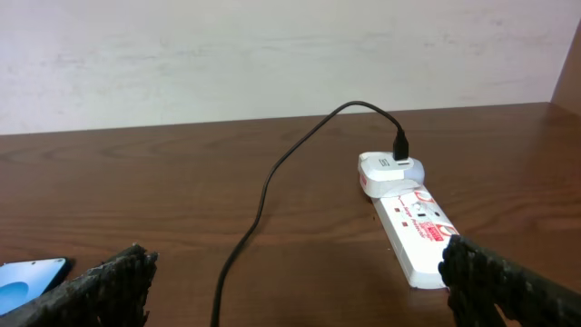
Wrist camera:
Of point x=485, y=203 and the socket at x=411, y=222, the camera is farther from point x=485, y=203.
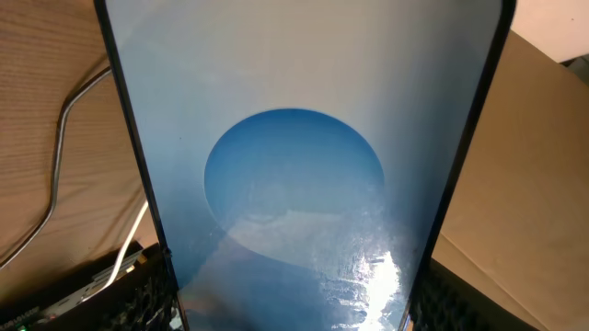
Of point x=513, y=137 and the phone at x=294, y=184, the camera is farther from point x=513, y=137.
